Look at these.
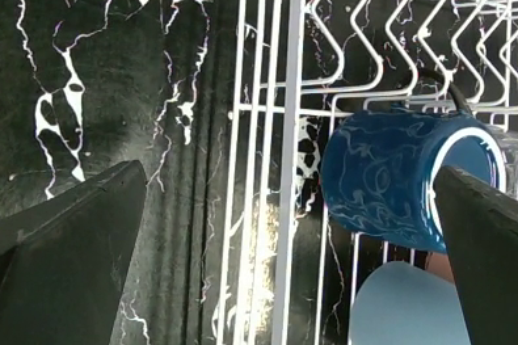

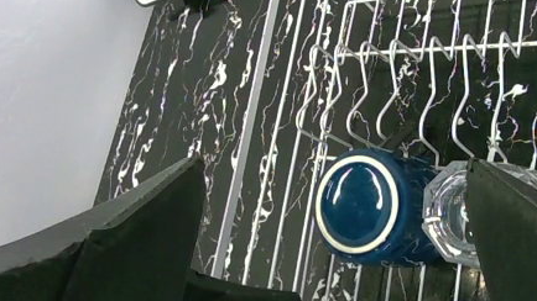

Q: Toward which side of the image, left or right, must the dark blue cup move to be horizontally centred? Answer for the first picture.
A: Left
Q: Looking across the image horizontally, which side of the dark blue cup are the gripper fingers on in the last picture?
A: Left
